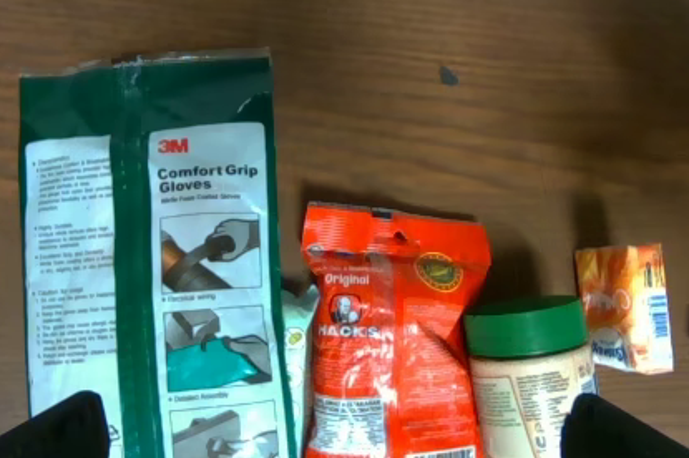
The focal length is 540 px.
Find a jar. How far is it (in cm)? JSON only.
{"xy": [528, 337], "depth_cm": 28.1}
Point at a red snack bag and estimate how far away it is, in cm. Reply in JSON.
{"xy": [399, 264], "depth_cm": 30.2}
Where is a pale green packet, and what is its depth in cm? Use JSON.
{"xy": [299, 307], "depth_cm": 29.0}
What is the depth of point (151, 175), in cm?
27.5
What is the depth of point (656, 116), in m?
0.384
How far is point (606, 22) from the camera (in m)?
0.382
